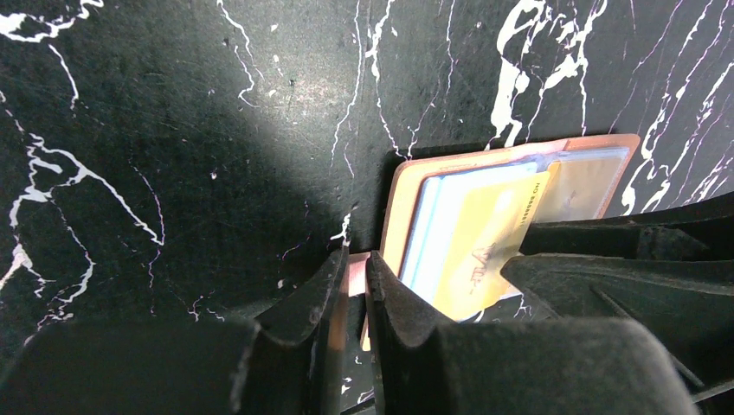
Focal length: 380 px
From where the picture was taken, point (155, 217) is about 4.2 inches away.
Along the camera's viewing axis, point (399, 127) is 5.2 inches out.
Point (637, 124) has a depth from the camera of 8.2 inches.
Point (107, 93) is at a depth of 3.4 inches.
In camera coordinates, point (579, 251) has a depth of 7.1 inches.
Point (400, 151) is at a depth of 5.4 inches.
